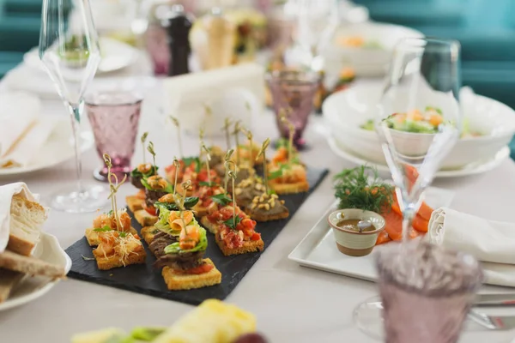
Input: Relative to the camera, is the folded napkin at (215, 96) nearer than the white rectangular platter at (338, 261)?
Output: No.
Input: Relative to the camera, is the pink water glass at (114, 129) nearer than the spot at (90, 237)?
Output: No.
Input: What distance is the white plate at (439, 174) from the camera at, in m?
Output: 1.134
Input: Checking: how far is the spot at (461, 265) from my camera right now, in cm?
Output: 81.6
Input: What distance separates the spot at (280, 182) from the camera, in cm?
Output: 114.1
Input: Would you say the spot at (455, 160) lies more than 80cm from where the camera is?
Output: Yes.
